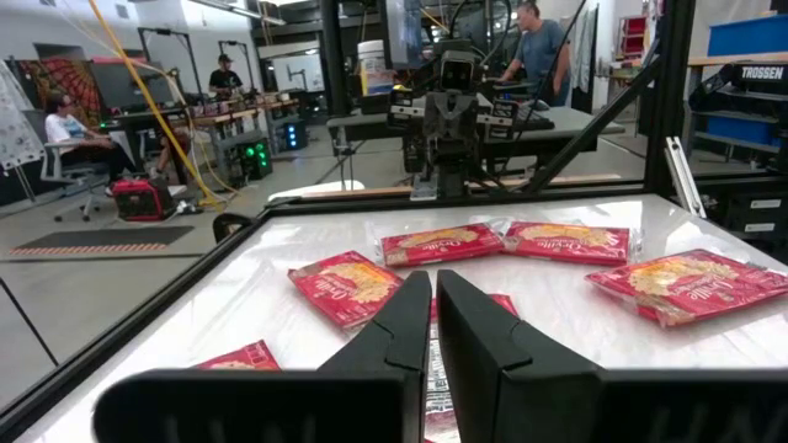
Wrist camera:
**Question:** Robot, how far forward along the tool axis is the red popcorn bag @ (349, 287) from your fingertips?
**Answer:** 31.9 centimeters

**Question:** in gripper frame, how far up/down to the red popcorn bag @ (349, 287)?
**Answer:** down 17.2 centimeters

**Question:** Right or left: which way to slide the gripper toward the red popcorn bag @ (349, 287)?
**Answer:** left

